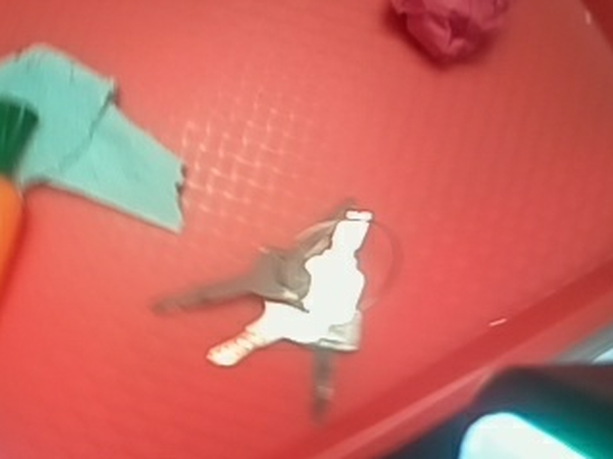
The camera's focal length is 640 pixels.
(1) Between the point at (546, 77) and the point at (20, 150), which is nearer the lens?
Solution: the point at (20, 150)
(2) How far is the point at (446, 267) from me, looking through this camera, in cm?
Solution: 27.8 centimetres
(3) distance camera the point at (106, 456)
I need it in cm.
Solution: 25.2 centimetres
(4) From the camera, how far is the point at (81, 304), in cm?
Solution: 26.0 centimetres
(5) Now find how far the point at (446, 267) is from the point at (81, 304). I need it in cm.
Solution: 15.6 centimetres
